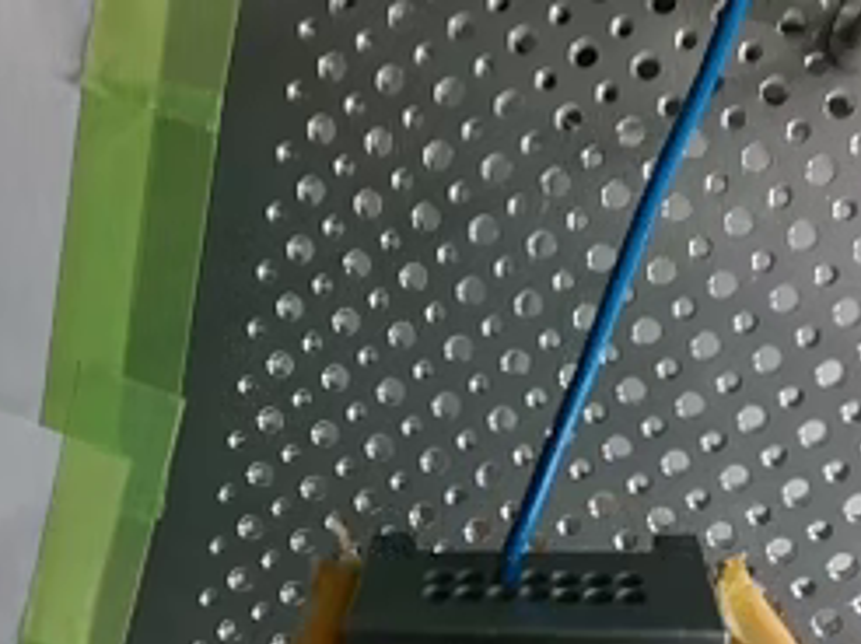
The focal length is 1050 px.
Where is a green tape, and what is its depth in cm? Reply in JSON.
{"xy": [162, 40], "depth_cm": 35.2}
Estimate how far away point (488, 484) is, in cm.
36.0
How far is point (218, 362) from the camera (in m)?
0.37
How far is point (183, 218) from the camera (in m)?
0.36
